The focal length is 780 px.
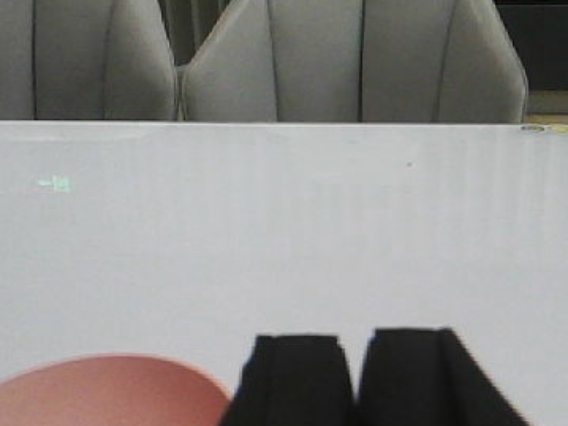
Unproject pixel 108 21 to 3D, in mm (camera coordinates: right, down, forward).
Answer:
(-258, -283, 1162)

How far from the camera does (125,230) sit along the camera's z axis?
64.5 centimetres

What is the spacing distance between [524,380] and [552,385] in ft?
0.051

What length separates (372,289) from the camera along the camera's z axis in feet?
1.771

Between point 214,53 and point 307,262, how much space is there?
598 mm

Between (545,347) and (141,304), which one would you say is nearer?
(545,347)

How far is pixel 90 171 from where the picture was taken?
770 millimetres

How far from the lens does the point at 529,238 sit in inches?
23.68

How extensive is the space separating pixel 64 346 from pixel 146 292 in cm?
7.4

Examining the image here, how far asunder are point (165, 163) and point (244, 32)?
408 millimetres

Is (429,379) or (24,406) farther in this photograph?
(24,406)

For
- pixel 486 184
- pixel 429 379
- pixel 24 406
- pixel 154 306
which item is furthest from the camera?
pixel 486 184

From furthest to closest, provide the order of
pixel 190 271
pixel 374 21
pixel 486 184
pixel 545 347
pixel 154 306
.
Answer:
pixel 374 21 > pixel 486 184 > pixel 190 271 > pixel 154 306 > pixel 545 347

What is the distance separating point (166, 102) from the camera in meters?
1.095

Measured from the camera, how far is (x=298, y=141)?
0.834 metres

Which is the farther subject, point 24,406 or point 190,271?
point 190,271

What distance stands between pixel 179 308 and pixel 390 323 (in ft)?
0.462

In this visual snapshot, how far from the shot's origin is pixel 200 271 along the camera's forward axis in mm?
575

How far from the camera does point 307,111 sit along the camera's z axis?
3.821ft

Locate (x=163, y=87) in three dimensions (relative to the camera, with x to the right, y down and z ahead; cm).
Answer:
(-16.7, -17.5, 109.4)

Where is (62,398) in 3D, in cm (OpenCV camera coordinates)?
(-10.1, 8.5, 37.3)

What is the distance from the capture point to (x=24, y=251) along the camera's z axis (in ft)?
2.030

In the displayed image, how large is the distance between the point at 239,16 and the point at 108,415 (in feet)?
2.750
